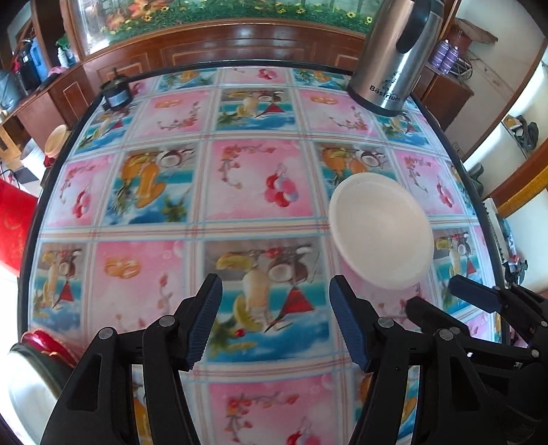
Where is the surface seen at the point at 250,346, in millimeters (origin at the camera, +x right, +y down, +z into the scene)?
(-23, 116, 183)

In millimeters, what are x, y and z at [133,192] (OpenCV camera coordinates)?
(-182, -40, 242)

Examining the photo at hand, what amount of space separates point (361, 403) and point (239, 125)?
1.283 feet

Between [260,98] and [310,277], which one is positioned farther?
[260,98]

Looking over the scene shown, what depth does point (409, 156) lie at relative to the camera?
31.8cm

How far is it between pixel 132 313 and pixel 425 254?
0.32 metres

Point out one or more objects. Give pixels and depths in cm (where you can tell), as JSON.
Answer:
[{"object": "small black round jar", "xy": [116, 94], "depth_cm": 28.9}, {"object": "black handle", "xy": [414, 25]}]

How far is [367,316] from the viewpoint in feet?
0.25

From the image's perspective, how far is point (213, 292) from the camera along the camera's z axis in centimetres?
10.2

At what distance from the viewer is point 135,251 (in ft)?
0.69

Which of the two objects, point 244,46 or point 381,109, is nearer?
point 381,109

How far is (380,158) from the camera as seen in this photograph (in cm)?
30.5

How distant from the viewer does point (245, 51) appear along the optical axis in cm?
84.8

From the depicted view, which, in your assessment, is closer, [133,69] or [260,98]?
[260,98]

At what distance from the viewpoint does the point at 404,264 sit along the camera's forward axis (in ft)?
0.68

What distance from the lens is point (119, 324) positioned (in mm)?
174

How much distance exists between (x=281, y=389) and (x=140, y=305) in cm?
16.3

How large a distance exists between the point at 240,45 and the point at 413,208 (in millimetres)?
1080
